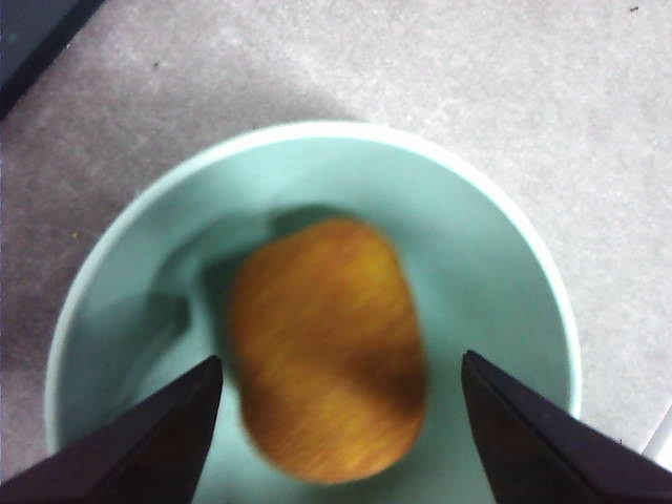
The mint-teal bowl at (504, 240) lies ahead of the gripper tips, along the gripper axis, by 10 millimetres.
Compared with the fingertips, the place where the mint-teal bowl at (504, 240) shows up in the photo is higher.
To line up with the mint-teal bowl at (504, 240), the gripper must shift right.
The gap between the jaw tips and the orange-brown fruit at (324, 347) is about 10 millimetres.
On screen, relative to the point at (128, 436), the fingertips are higher.
